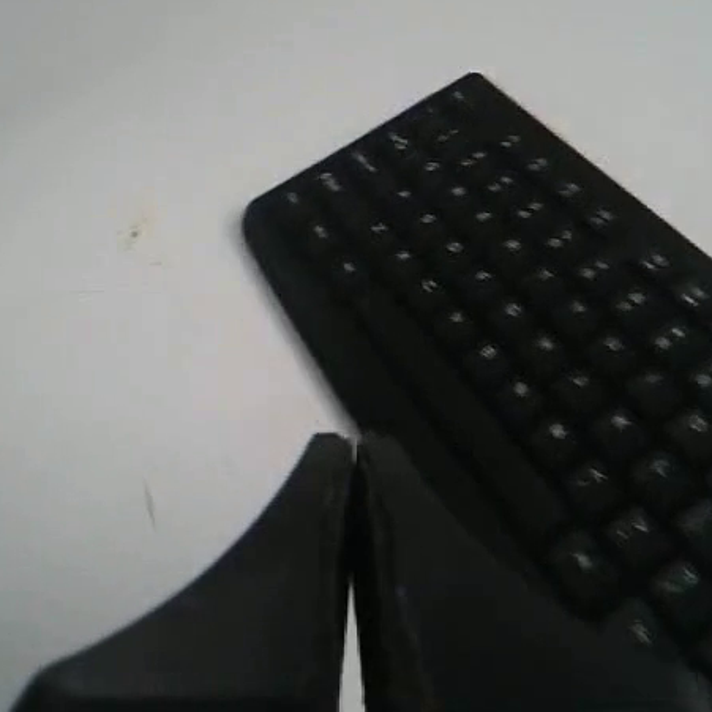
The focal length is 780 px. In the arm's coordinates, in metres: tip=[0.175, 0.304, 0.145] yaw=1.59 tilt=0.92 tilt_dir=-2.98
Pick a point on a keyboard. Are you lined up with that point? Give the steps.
Keyboard: at (550, 329)
Spot straight below the gripper: (424, 673)
Error right in the image ≈ 0.053 m
Error up in the image ≈ 0.115 m
Image right, in the arm's axes = (cos(yaw), sin(yaw)) = (cos(1.59), sin(1.59)) = (-0.019, 1.000)
Image up, in the arm's axes = (-sin(yaw), cos(yaw)) = (-1.000, -0.019)
Move = error right × image right + error up × image up = 0.053 × (-0.019, 1.000) + 0.115 × (-1.000, -0.019) = (-0.116, 0.051) m
New position = tip + move = (0.175, 0.304) + (-0.116, 0.051) = (0.059, 0.355) m
Distance to move = √((-0.116)² + 0.051²) = 0.127 m
Lined up (within 0.02 m)? 0.127 ≥ 0.02, so no
